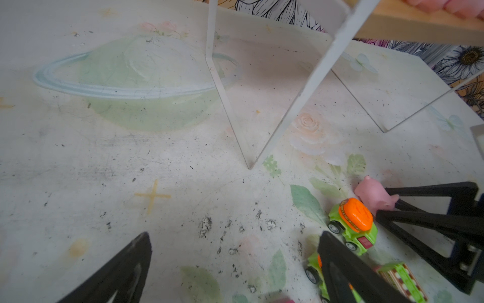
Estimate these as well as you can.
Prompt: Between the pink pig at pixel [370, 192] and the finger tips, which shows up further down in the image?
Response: The finger tips

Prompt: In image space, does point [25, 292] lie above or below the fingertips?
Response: Below

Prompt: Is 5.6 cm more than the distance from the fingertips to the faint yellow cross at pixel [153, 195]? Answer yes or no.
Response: No

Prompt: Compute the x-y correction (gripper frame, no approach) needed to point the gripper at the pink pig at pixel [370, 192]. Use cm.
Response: Right 16.8 cm, down 5.4 cm

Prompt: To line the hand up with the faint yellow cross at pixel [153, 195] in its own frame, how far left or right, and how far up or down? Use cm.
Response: Left 8.0 cm, down 3.0 cm

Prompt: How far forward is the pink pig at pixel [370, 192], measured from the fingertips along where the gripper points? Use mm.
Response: Approx. 100 mm

